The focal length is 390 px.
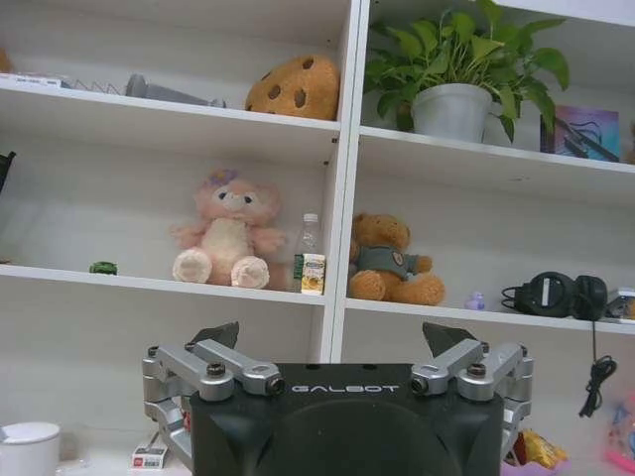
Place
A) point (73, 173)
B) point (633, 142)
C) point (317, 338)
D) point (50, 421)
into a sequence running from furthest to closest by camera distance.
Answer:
point (633, 142), point (73, 173), point (50, 421), point (317, 338)

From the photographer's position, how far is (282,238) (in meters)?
0.858

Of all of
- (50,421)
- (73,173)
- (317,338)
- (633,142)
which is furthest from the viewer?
(633,142)

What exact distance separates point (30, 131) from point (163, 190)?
0.340m

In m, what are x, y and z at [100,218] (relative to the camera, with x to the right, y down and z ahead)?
(-0.515, -0.055, 0.942)

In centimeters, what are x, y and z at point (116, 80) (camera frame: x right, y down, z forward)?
(-50.4, -41.4, 99.4)

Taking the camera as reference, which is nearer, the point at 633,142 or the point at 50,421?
the point at 50,421

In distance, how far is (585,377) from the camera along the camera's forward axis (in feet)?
3.287

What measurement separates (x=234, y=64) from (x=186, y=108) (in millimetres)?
350

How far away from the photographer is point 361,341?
96.1 centimetres

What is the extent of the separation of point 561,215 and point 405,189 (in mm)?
446

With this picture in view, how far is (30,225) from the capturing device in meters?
0.925

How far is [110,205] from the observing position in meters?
0.949

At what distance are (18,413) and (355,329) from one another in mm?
790

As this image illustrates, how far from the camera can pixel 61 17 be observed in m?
0.998

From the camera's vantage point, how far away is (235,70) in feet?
3.354

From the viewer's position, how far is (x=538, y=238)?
3.433ft

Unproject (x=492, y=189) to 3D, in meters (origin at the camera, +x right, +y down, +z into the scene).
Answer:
(0.481, -0.137, 1.033)

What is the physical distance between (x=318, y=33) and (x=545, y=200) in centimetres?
75.8

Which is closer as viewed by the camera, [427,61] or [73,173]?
[427,61]

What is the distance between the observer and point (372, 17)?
0.921 meters

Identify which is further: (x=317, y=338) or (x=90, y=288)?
(x=90, y=288)

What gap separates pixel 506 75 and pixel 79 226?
3.389ft
